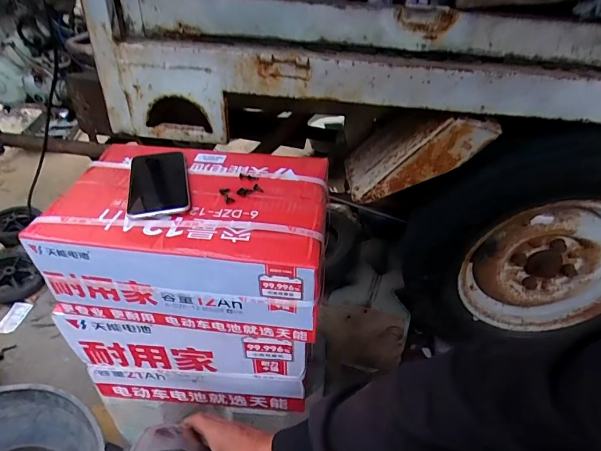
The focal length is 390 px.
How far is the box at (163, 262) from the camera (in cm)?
48.9
